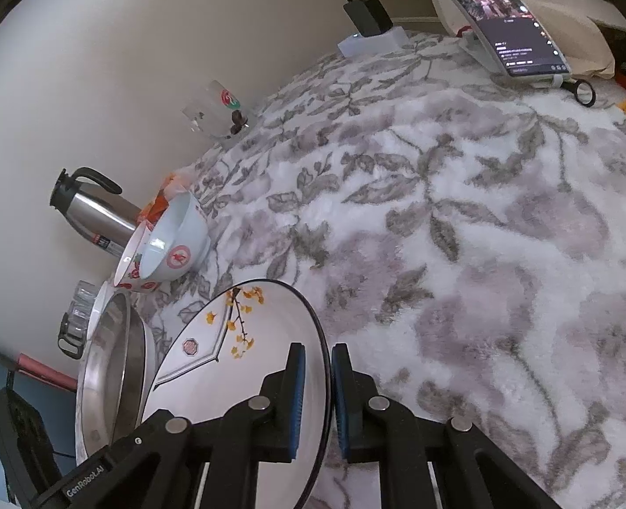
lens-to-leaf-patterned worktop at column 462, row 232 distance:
13.2 cm
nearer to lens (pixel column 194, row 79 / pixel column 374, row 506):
pixel column 374, row 506
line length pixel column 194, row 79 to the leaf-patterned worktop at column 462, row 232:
59.9 cm
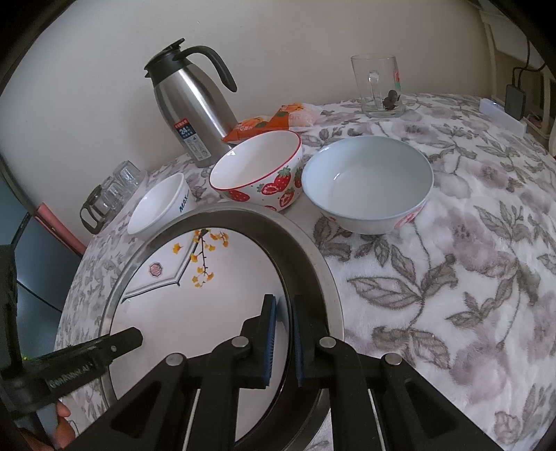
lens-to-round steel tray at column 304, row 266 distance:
12.3 cm
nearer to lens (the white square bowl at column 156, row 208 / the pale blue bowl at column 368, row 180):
the pale blue bowl
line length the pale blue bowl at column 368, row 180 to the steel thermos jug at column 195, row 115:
32.5 cm
